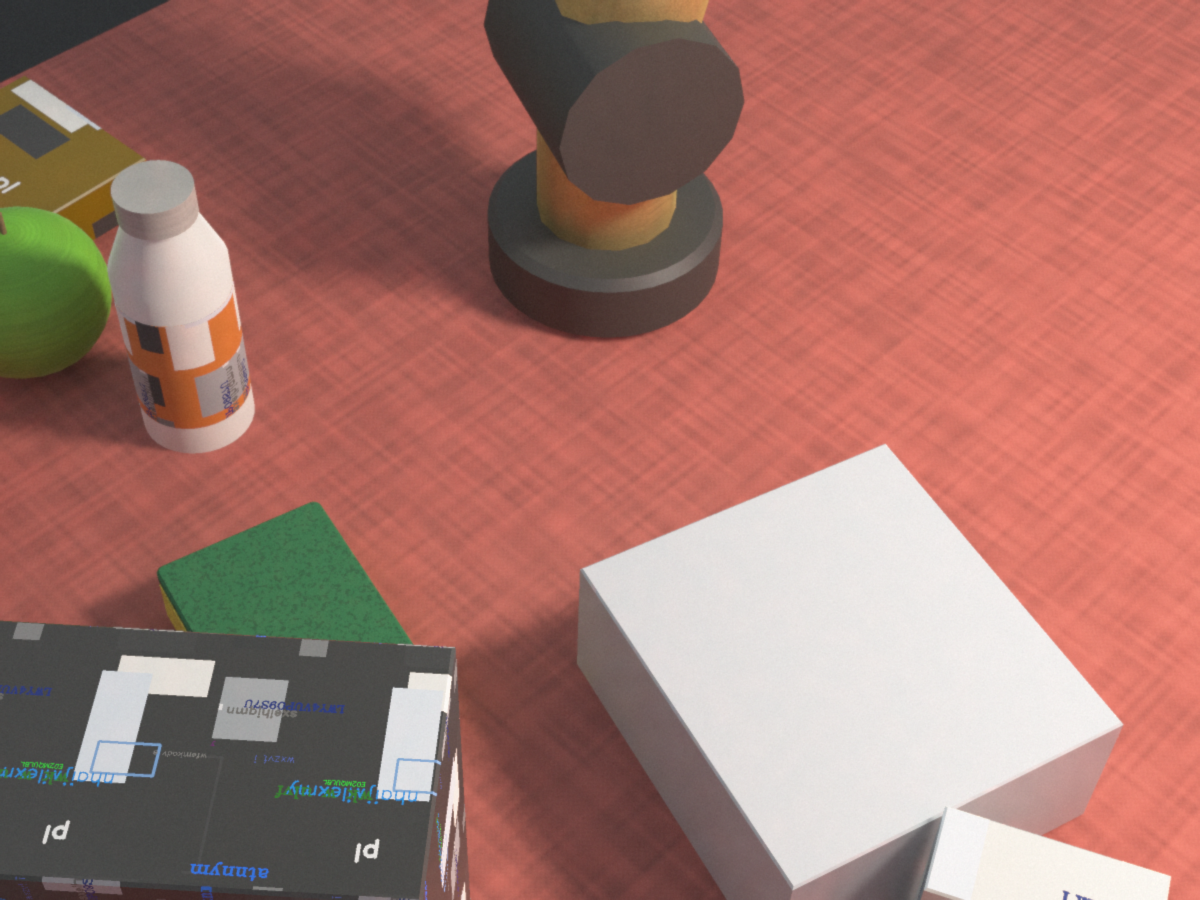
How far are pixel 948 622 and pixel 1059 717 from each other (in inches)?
1.95

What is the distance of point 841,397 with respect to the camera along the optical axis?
768 millimetres

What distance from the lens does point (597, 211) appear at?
75.8 cm

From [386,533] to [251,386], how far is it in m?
0.101

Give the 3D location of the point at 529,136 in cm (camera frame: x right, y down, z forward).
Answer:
(-3.4, -15.3, 87.8)

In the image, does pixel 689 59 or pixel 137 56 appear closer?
pixel 689 59

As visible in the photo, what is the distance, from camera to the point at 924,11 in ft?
3.135

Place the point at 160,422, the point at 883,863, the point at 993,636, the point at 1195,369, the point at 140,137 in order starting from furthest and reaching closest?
1. the point at 140,137
2. the point at 1195,369
3. the point at 160,422
4. the point at 993,636
5. the point at 883,863

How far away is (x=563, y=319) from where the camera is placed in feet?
2.555

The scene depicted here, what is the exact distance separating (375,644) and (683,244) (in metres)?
0.400

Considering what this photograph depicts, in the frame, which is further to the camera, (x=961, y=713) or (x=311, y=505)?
(x=311, y=505)

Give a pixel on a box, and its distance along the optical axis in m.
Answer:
[58,159], 0.815 m

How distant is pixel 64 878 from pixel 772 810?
0.258m

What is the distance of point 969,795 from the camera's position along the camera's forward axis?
573 mm

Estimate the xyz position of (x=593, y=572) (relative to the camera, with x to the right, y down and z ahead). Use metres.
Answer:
(-0.002, 0.043, 0.628)

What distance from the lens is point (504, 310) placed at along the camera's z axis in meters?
0.798

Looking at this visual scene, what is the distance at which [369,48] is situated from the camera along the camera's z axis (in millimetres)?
921

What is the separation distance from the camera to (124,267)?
0.672m
